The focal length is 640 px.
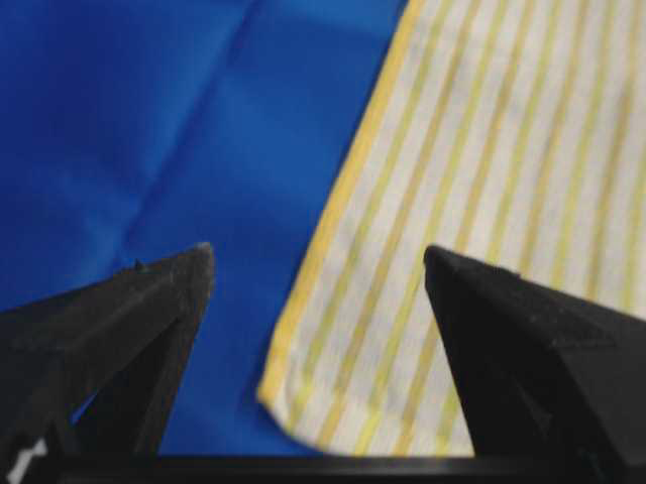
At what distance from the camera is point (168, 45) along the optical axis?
31.4 cm

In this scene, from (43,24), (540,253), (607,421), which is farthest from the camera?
(43,24)

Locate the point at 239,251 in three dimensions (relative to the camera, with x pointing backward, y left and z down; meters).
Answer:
(-0.264, 0.030, 0.006)

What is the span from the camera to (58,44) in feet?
1.036

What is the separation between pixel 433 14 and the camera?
0.323 meters

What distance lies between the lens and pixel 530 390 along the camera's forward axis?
100 millimetres

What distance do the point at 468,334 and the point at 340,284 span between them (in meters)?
0.124

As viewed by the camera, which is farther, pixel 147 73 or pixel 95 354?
pixel 147 73

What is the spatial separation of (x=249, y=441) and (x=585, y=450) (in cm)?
16.3

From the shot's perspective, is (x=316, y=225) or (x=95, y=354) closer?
(x=95, y=354)

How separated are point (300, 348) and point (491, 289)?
134 mm

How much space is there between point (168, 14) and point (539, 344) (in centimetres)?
28.3

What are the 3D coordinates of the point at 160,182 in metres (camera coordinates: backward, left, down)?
(-0.279, 0.066, -0.024)

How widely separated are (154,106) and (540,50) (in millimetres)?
186

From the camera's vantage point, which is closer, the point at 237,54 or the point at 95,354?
the point at 95,354

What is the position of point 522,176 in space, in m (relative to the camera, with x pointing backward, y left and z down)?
(-0.278, -0.091, -0.026)

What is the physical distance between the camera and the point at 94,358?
0.099 metres

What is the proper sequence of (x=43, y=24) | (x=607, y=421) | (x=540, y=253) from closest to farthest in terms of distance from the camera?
(x=607, y=421), (x=540, y=253), (x=43, y=24)

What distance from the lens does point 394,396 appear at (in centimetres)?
23.8

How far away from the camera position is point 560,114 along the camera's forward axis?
29.2 cm

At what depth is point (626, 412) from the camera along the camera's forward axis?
0.288ft

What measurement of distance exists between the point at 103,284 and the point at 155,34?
225 millimetres

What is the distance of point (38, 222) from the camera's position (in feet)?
0.890
